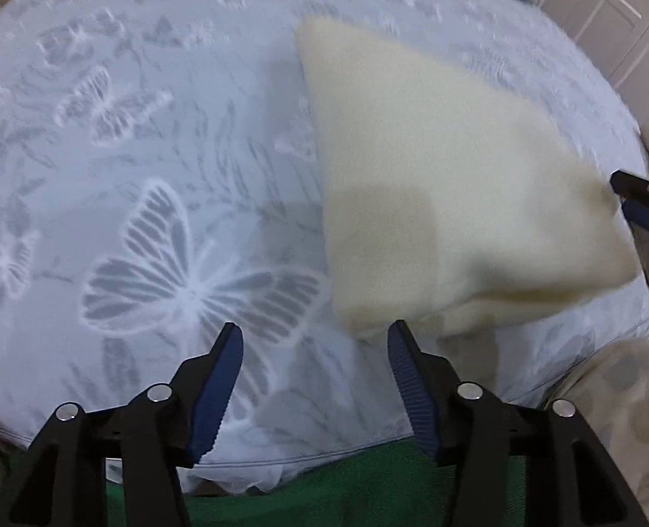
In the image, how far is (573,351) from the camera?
0.788ft

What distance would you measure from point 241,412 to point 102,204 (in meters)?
0.171

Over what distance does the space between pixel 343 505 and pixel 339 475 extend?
2.1cm

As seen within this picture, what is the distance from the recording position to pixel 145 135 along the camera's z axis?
0.749 feet

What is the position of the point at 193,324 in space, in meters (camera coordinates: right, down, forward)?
(-0.078, 0.037, 0.188)

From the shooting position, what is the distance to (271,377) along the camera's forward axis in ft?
0.614

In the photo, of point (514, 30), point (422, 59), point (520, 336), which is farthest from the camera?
point (514, 30)

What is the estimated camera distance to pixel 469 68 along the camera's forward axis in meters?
0.383

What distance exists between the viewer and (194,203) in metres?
0.217

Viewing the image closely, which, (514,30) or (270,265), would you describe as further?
(514,30)

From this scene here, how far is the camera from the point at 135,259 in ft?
0.631

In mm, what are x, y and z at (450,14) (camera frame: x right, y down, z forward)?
(250, -472, 479)

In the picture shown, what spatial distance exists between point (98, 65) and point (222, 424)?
0.359 meters

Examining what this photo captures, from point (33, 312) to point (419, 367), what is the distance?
0.758ft

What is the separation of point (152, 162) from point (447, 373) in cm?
23.8

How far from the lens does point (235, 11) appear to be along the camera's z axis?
1.083 ft

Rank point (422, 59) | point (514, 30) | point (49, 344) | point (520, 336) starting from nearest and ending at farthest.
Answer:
point (49, 344), point (422, 59), point (520, 336), point (514, 30)

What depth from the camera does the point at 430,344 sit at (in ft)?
0.708

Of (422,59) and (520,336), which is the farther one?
(520,336)

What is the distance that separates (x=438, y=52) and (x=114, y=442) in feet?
1.684

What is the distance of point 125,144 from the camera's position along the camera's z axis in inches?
8.72

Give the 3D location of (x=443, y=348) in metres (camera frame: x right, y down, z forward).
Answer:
(0.082, 0.059, 0.217)

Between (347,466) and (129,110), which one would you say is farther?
(129,110)
